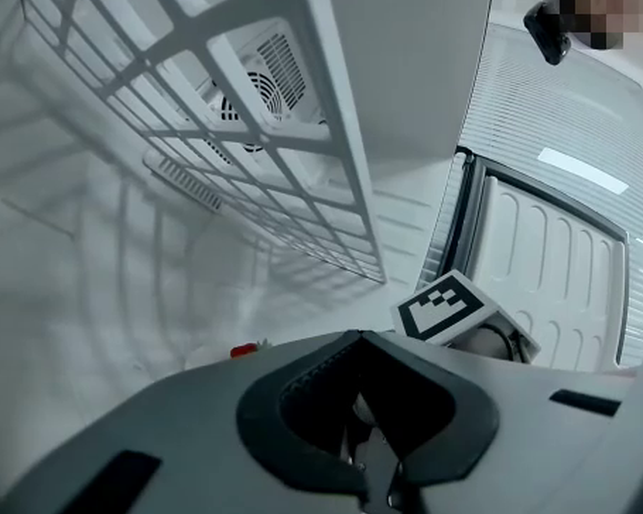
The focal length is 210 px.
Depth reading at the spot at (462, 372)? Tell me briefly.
2.4 inches.
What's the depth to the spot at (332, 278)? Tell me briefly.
Around 11.8 inches.
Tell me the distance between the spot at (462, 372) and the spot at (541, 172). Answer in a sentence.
It comes to 23.3 inches.
